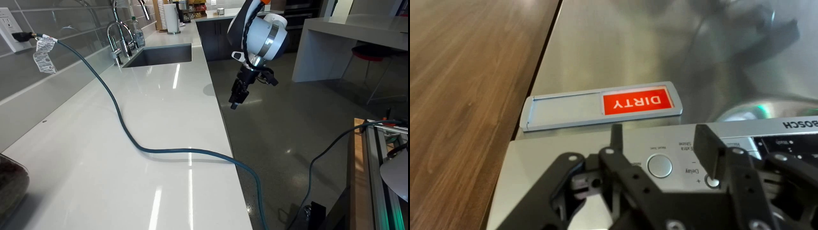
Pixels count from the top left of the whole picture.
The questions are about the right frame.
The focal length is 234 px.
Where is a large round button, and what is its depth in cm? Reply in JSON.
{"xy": [660, 165], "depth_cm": 20.5}
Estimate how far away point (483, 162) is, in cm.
24.5
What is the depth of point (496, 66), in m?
0.367
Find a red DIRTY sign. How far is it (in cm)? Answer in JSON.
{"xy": [638, 101], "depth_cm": 26.7}
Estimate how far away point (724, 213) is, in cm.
8.4
